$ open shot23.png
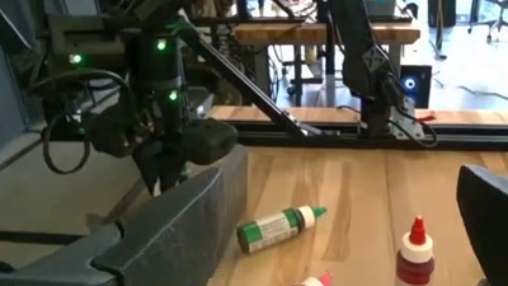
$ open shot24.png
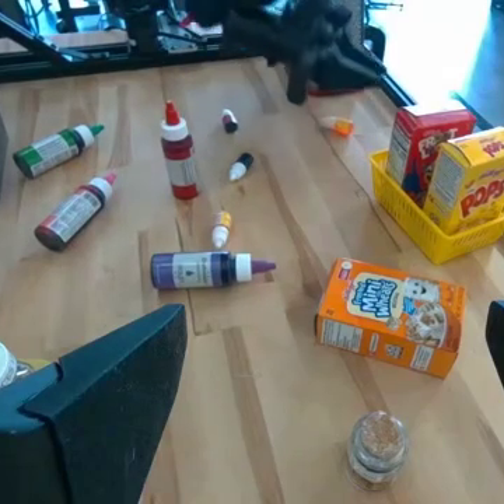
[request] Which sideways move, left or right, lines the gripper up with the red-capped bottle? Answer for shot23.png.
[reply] Right.
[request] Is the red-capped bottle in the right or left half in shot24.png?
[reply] Left.
